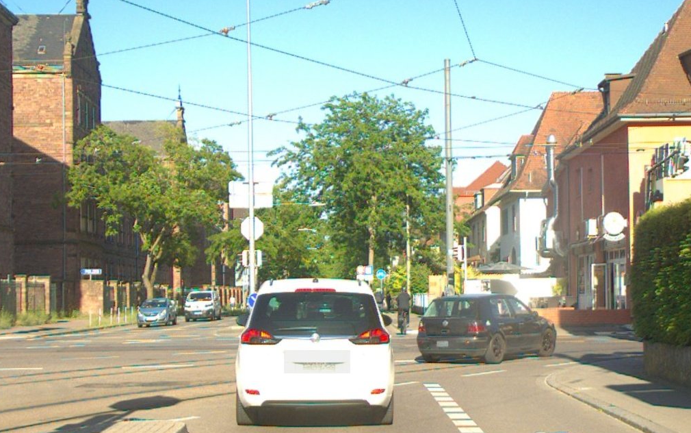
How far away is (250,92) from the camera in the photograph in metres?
45.7

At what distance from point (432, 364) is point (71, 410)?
9.52 metres

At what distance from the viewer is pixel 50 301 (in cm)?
6601

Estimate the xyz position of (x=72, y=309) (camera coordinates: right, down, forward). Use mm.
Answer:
(-19372, 6295, 79041)

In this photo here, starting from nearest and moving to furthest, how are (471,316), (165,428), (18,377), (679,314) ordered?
(165,428) < (679,314) < (18,377) < (471,316)

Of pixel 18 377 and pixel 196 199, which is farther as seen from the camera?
pixel 196 199

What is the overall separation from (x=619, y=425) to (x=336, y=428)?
3.20 metres

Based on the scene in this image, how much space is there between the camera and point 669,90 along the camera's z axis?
4262 centimetres

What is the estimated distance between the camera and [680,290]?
15.6m

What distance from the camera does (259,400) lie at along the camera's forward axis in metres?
11.6

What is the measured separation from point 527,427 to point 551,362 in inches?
392

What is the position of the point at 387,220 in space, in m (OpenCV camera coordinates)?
(2.98, 0.31, 77.32)

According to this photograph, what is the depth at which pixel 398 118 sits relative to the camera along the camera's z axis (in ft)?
260

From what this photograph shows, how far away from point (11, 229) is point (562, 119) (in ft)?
115

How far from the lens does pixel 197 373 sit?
20.3 m

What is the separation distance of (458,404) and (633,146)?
94.4 feet

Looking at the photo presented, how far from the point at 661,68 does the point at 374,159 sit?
118ft

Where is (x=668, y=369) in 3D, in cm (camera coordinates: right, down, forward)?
(500, 225, 1688)

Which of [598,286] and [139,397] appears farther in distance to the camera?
[598,286]

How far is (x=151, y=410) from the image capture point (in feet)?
46.9

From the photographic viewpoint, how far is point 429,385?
1744 centimetres

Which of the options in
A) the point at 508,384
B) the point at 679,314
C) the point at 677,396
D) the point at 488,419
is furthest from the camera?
the point at 508,384

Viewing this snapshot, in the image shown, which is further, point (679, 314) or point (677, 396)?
point (679, 314)
